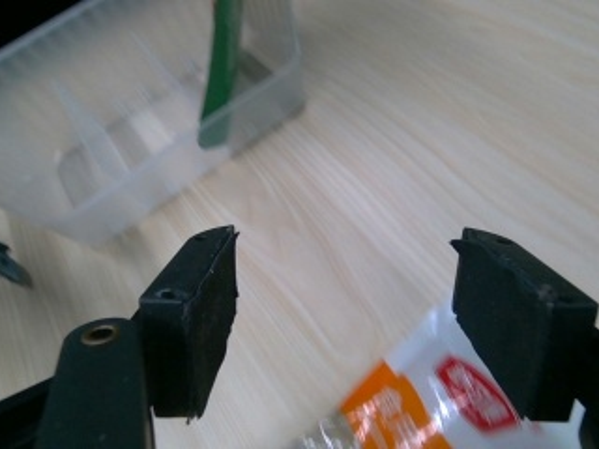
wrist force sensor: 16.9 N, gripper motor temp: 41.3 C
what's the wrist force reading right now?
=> 16.9 N
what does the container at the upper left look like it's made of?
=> It looks like translucent plastic.
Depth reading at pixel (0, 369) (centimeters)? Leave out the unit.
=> 28.5
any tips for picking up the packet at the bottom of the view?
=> Pinch it gently, since the wrapper looks thin and could crumple or tear.
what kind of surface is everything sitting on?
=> a light wood-grain surface
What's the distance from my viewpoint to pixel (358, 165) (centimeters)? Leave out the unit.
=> 30.0
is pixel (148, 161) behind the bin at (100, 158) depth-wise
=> No
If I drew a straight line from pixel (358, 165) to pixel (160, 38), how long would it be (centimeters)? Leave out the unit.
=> 21.7
